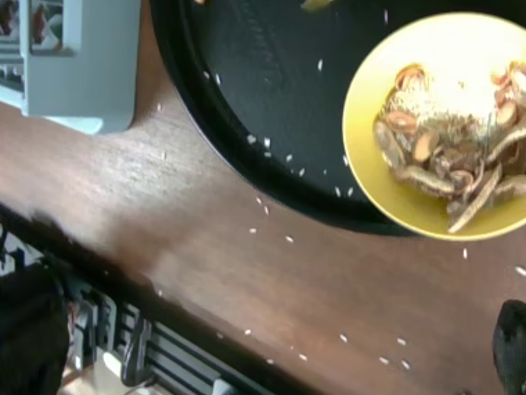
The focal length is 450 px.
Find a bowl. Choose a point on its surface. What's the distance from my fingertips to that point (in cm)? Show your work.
Where the fingertips would meet: at (277, 321), depth ≈ 9.5 cm
Bowl: at (458, 42), depth ≈ 25.4 cm
Forward = object depth − fingertip depth = 25.4 − 9.5 = 15.9 cm
Right of the fingertips ≈ 10.3 cm
Down from the fingertips ≈ -10.0 cm
Total distance = √(forward² + right² + down²) = √(15.9² + 10.3² + (-10.0)²) = 21.4 cm
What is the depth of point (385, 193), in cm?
27.4
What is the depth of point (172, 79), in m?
0.360
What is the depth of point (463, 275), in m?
0.295
